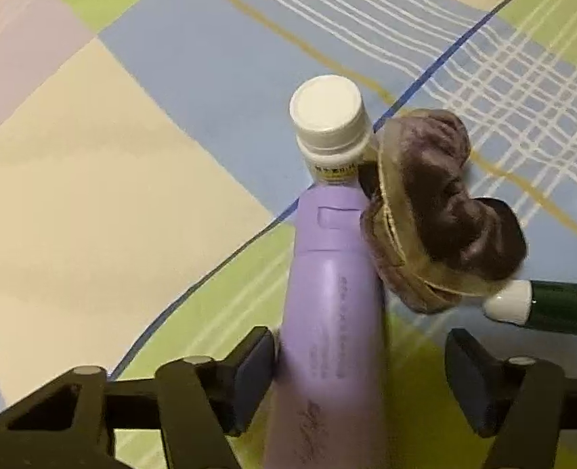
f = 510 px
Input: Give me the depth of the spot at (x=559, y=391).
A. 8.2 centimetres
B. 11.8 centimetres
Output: A. 8.2 centimetres
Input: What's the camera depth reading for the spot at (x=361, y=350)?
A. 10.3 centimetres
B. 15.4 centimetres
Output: B. 15.4 centimetres
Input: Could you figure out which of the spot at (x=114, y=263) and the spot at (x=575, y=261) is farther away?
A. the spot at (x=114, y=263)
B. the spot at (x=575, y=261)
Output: A. the spot at (x=114, y=263)
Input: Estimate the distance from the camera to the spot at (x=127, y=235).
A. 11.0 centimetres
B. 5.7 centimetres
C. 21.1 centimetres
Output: C. 21.1 centimetres
